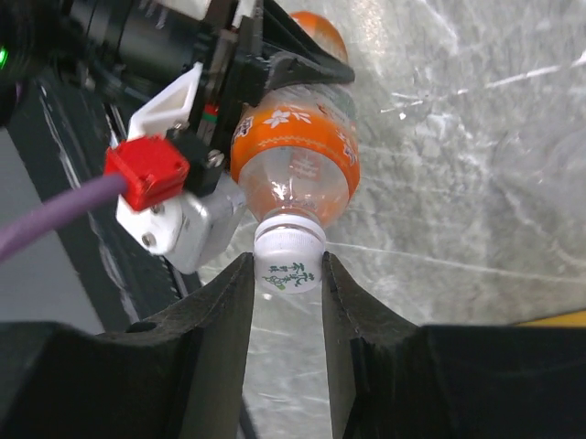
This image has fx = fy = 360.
Q1. Give the horizontal offset in the image from the fingertips to the bottle.
A1. 0.3cm to the right.

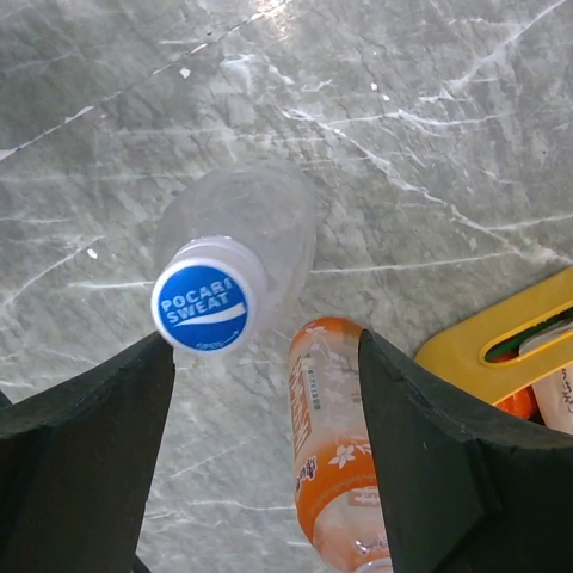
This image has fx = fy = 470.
Q2. Give the horizontal offset in the image from the fingertips to the cap at <209, 289>.
A2. 1.5cm to the left.

